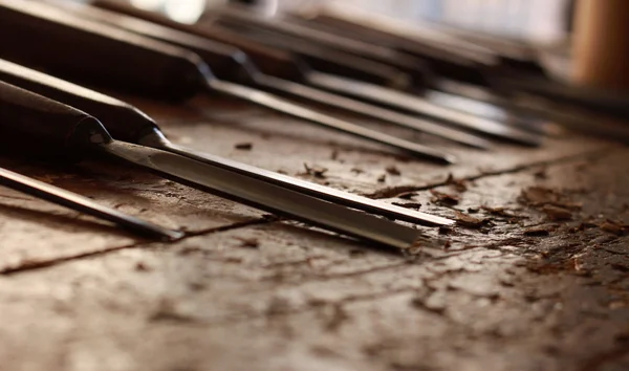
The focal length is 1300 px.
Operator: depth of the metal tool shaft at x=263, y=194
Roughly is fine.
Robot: roughly 41 cm
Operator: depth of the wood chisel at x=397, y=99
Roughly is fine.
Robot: roughly 65 cm
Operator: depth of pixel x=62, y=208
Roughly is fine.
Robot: roughly 41 cm
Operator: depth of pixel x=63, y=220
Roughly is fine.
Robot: roughly 40 cm
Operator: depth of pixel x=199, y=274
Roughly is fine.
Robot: roughly 37 cm
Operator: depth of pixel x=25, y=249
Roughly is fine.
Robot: roughly 38 cm
